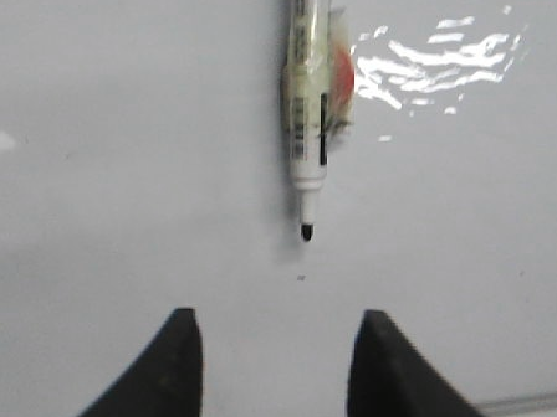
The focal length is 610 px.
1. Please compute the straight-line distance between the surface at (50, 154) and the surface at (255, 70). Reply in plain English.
From the surface at (50, 154) to the surface at (255, 70) it is 9.3cm.
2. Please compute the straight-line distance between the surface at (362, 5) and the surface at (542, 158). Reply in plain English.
From the surface at (362, 5) to the surface at (542, 158) it is 10.1cm.
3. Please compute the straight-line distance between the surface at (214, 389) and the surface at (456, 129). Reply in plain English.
From the surface at (214, 389) to the surface at (456, 129) it is 15.5cm.
